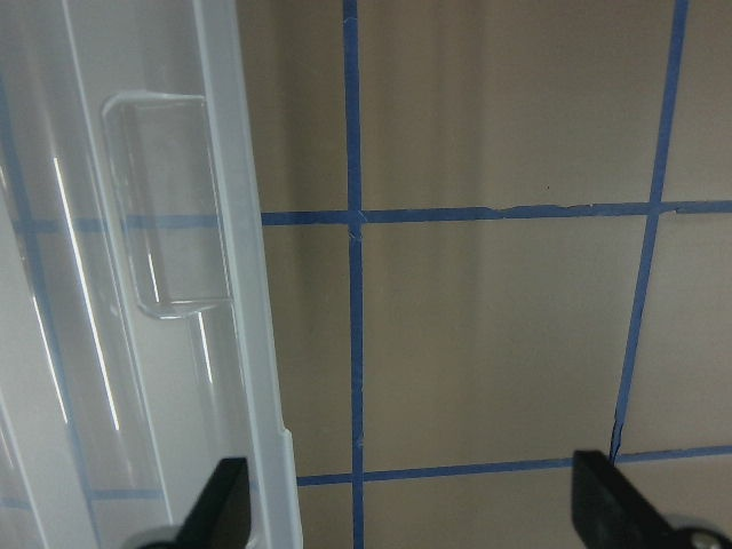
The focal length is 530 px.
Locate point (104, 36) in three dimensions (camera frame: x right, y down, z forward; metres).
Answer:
(-0.174, -0.158, 0.350)

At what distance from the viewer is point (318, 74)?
0.37m

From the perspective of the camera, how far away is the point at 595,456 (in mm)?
139

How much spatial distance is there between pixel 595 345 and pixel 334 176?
0.876 feet

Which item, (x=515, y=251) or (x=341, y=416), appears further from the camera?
(x=341, y=416)

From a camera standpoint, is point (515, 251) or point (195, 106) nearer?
point (195, 106)

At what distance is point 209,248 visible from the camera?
402 mm

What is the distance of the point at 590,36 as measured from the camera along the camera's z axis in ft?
1.23

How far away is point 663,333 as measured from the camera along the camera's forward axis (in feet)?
1.51

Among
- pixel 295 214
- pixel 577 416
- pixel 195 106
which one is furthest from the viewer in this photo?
pixel 577 416

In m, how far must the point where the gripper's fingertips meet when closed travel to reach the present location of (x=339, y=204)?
0.27

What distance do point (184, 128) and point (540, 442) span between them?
0.40 meters

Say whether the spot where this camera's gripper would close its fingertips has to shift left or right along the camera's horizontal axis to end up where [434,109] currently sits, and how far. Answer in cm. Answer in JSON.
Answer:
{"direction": "right", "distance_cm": 3.6}

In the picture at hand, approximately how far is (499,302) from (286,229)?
183 millimetres

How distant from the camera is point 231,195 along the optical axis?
0.20 m

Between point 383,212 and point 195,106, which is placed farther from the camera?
point 383,212

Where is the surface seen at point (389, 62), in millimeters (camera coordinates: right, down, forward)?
(15, -148, 371)

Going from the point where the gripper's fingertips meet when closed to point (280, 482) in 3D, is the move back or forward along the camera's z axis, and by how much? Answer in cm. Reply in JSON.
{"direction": "forward", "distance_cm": 7.5}

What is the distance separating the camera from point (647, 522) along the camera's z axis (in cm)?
11.0

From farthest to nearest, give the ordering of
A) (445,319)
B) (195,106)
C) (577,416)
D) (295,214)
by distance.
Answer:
1. (577,416)
2. (445,319)
3. (295,214)
4. (195,106)

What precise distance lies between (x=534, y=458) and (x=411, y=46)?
1.224 ft

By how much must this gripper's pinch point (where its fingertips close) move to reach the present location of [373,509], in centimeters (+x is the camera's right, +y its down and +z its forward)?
(-0.7, 16.2, 33.7)

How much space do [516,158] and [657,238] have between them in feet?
0.46

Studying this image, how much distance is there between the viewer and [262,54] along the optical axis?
1.188 feet

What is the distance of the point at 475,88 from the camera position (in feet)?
1.25

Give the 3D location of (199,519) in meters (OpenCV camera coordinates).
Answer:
(-0.036, 0.052, 0.113)

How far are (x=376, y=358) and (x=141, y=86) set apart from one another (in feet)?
0.88
